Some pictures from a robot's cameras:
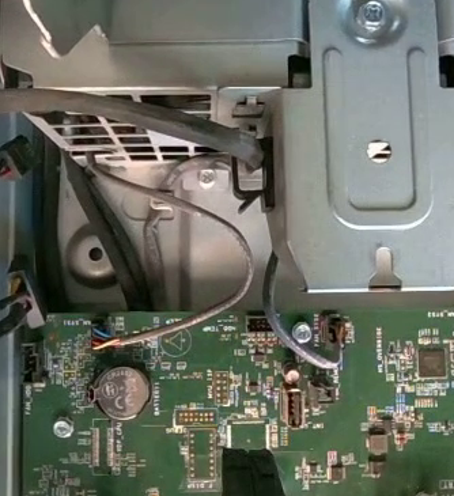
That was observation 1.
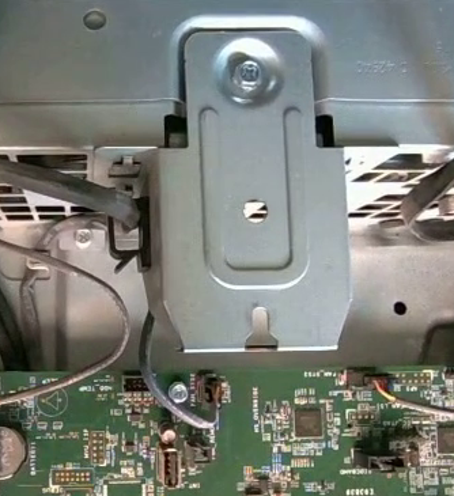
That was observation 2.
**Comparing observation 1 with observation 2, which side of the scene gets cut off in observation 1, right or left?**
right

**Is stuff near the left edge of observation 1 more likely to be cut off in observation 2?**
yes

